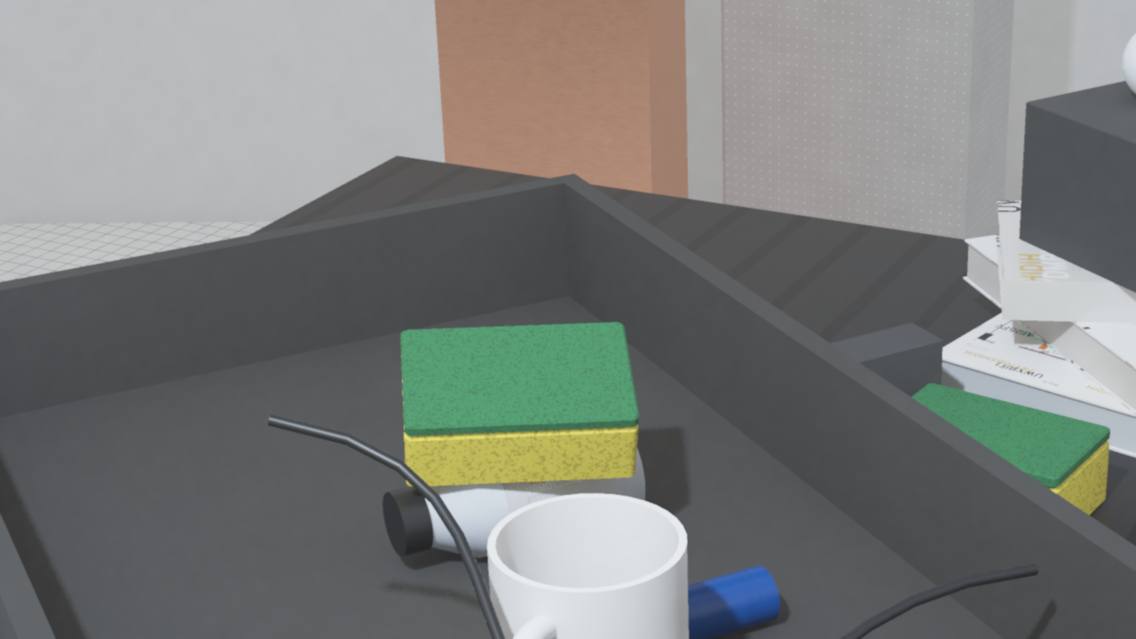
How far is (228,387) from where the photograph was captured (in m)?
1.12

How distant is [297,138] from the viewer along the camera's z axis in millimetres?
3376

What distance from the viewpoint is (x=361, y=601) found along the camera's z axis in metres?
0.91

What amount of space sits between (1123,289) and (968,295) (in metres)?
0.17

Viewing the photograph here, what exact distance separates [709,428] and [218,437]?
25.7 cm

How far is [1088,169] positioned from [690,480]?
260 mm

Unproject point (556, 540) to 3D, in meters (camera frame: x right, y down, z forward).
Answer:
(-0.005, 0.089, 0.813)

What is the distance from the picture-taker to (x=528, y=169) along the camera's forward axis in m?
2.24

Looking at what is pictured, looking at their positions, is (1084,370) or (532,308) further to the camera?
(532,308)

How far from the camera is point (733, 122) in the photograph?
8.258 ft

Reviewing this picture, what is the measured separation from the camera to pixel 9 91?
133.20 inches

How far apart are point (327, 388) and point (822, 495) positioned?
0.29m

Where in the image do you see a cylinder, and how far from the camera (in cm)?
(731, 603), 85.8 cm

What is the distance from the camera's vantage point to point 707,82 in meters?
3.29

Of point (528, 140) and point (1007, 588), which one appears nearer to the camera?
point (1007, 588)

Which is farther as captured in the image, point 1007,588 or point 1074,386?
point 1074,386

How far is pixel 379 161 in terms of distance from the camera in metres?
3.38

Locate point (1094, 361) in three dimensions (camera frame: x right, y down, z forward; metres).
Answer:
(0.269, 0.022, 1.039)
